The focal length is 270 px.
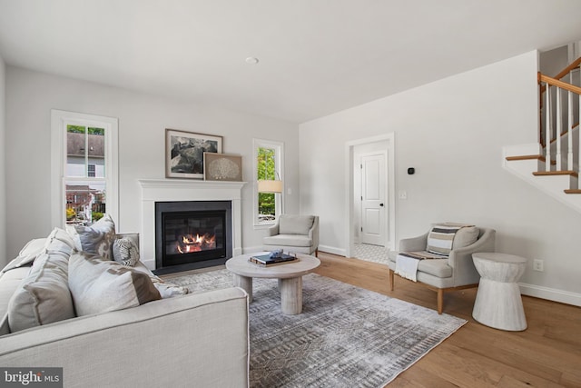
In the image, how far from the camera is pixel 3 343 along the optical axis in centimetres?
74

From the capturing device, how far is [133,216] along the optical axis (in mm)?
3875

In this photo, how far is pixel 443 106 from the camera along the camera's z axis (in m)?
3.59

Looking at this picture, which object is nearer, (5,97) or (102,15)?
(102,15)

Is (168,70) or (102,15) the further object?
(168,70)

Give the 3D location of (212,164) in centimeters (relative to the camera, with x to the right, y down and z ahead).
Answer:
(-133, -51, 459)

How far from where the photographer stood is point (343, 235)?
4949mm

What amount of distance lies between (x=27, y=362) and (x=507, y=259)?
3.03 meters

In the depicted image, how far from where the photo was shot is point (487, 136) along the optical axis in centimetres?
320

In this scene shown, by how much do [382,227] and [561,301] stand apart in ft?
10.9

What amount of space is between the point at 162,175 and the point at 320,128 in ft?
9.97

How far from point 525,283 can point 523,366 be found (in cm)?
166

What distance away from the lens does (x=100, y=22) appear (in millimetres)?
2365

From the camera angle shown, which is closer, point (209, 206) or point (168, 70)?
point (168, 70)

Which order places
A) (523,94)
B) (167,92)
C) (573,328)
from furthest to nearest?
(167,92)
(523,94)
(573,328)

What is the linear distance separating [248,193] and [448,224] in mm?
3280

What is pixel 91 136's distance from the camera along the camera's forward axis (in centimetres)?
364

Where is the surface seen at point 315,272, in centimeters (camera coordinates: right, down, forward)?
(36, 114, 393)

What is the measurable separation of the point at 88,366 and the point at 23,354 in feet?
0.56

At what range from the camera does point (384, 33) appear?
8.32ft

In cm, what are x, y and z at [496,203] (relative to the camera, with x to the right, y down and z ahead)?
(240, 12, 314)

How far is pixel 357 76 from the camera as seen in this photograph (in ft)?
11.4

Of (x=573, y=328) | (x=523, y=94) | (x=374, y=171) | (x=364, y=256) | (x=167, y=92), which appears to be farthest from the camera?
(x=374, y=171)
